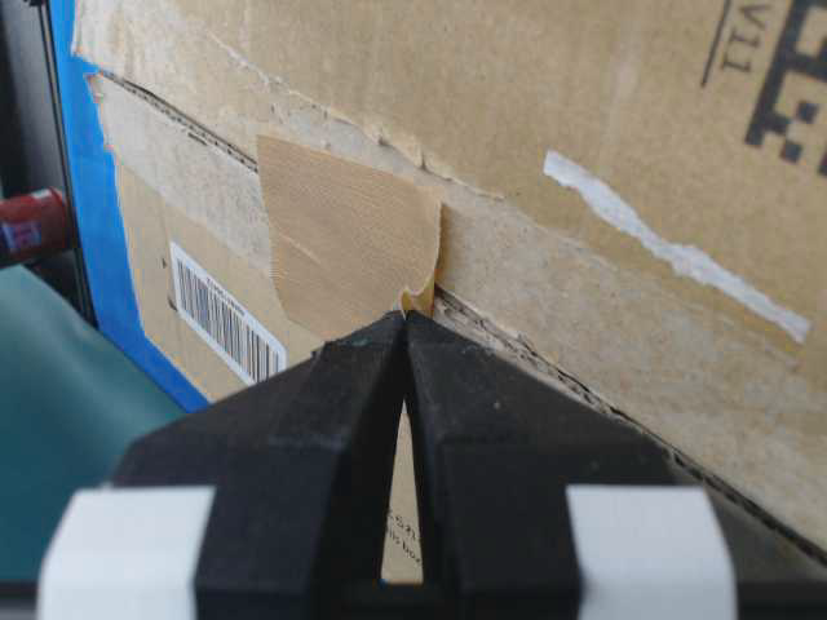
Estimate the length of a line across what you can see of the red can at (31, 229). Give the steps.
Actual span ≈ 4.7 cm
Edges: (22, 195), (39, 256)
Apparent span = √((39 - 22)² + (256 - 195)²) = 63 px
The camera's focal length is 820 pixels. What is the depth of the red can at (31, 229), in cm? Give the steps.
Distance = focal length · actual span / apparent span = 820 · 4.7 / 63 = 61.2 cm
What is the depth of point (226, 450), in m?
0.072
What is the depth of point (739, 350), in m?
0.106
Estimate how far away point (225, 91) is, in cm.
18.2
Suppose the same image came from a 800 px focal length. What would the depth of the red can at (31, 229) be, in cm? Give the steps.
Distance = focal length · actual span / apparent span = 800 · 4.7 / 63 = 59.7 cm
